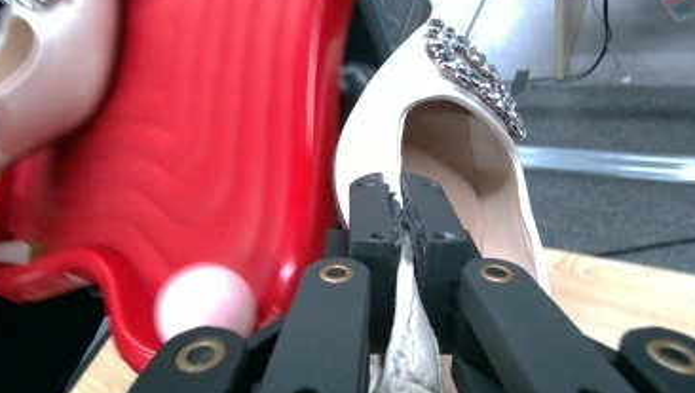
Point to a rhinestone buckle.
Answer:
(473, 61)

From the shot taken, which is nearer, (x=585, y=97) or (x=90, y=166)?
(x=90, y=166)

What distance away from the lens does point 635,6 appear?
154.4 centimetres

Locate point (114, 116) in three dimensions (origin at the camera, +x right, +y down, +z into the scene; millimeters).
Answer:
(-139, -48, 247)

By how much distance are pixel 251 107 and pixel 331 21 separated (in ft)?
0.172

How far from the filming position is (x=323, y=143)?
0.541 feet

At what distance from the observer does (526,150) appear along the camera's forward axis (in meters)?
1.342

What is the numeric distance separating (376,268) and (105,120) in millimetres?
235

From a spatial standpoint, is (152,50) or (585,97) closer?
(152,50)

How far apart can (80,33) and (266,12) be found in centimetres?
11.4

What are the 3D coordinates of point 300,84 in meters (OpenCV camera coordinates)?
(-0.019, -0.046, 0.168)

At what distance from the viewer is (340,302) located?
0.067 meters

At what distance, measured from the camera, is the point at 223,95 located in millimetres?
201

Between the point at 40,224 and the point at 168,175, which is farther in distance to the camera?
the point at 40,224

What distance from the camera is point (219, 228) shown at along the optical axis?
19.2cm

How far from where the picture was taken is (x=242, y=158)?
188 millimetres

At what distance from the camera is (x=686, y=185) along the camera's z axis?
42.66 inches

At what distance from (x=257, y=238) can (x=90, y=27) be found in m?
0.160
